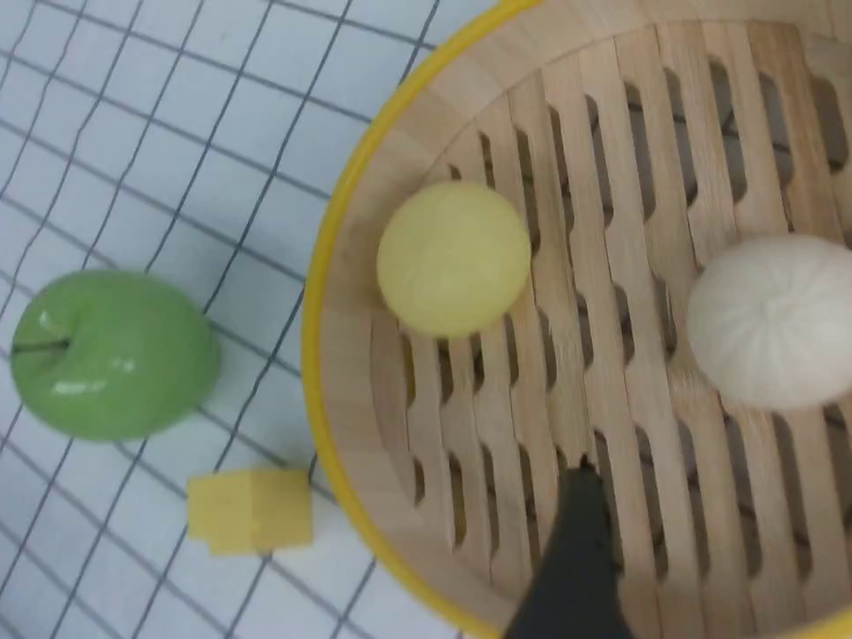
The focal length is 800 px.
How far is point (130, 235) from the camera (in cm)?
44.0
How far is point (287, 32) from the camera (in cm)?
40.3
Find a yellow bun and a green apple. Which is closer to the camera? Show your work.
Yellow bun: pixel (453, 254), depth ~ 26.1 cm
Green apple: pixel (114, 358), depth ~ 32.9 cm
Comparison: 26.1 < 32.9
Answer: yellow bun
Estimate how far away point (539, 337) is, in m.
0.281
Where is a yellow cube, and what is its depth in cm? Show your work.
Pixel: (248, 504)
Edge pixels: (188, 513), (311, 510)
Size in the image = sqrt((311 - 188)**2 + (513 - 510)**2) = 123 px
Real size ~ 4.9 cm
Distance from the camera = focal length * real size / size in the image = 800 * 4.9 / 123 = 31.9 cm
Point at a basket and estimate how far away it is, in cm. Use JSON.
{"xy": [635, 112], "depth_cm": 27.7}
